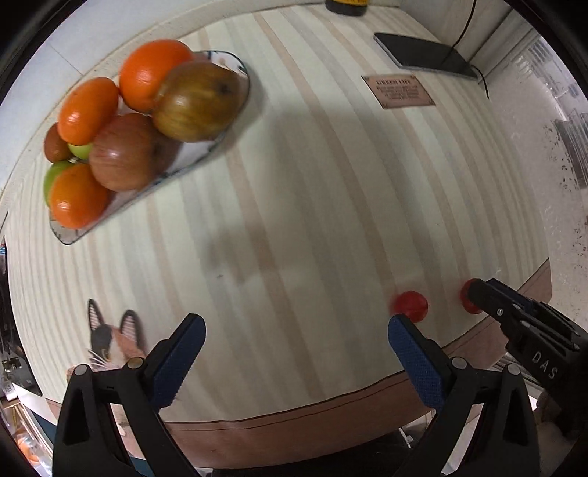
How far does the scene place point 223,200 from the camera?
0.17m

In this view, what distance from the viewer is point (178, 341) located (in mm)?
79

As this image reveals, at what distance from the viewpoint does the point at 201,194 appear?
0.17 meters

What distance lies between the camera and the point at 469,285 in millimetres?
140

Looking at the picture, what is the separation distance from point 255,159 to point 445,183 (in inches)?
6.76

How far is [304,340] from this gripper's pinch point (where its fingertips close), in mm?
48

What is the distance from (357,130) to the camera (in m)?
0.17

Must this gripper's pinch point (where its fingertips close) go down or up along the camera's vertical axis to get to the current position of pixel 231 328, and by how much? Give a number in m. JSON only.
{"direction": "down", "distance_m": 0.027}

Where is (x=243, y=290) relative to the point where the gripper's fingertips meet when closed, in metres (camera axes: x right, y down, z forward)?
(-0.039, -0.004, 0.035)

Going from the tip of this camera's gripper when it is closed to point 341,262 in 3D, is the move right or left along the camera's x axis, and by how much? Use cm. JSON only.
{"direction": "right", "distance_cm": 3.5}

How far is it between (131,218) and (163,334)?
0.11 meters

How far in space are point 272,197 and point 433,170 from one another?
0.485 ft

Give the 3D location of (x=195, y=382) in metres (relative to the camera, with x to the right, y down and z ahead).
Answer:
(-0.089, 0.118, 0.161)

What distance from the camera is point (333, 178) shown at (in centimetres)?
16.9

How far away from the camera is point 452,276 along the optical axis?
164 millimetres

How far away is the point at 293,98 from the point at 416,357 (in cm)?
21.4

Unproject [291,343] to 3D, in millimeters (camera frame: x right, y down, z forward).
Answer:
(-3, 73, 163)

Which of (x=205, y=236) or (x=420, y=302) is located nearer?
(x=420, y=302)

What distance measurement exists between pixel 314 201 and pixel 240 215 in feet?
0.19

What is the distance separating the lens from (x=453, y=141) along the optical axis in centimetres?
17.2

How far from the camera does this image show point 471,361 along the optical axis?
0.524 ft

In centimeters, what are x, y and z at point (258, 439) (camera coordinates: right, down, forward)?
(-3.5, 18.2, 15.7)

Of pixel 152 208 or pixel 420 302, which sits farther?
pixel 152 208

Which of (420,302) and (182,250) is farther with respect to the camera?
(182,250)

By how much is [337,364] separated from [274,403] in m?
0.07
